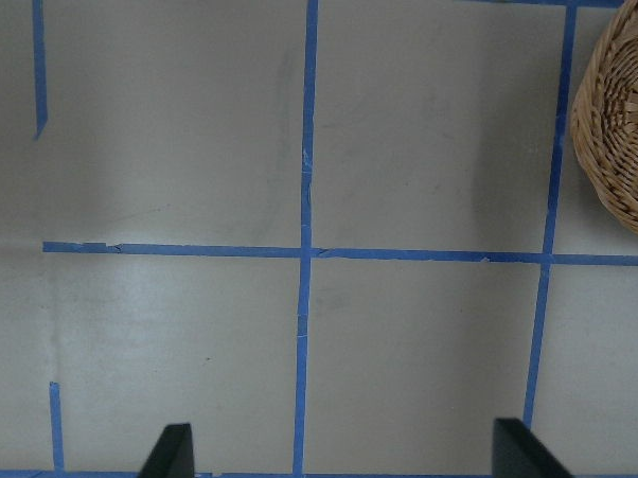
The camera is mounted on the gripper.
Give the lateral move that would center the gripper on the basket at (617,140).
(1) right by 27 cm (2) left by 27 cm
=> (1)
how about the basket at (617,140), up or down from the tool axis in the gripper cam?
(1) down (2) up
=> (2)
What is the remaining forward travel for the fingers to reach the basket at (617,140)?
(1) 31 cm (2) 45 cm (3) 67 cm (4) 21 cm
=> (1)
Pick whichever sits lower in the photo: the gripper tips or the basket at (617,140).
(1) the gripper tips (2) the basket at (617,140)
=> (1)
